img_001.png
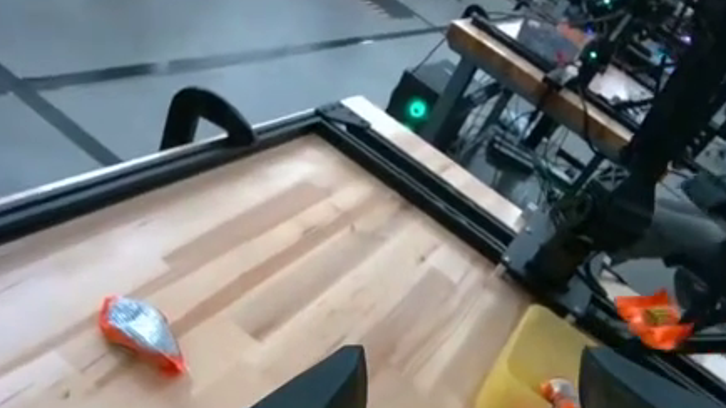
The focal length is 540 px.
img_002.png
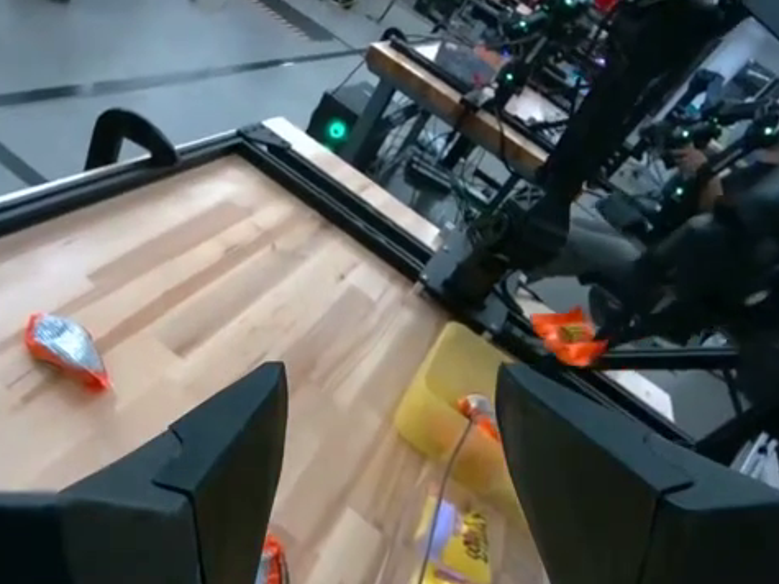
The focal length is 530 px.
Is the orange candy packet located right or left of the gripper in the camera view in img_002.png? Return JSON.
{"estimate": "left"}
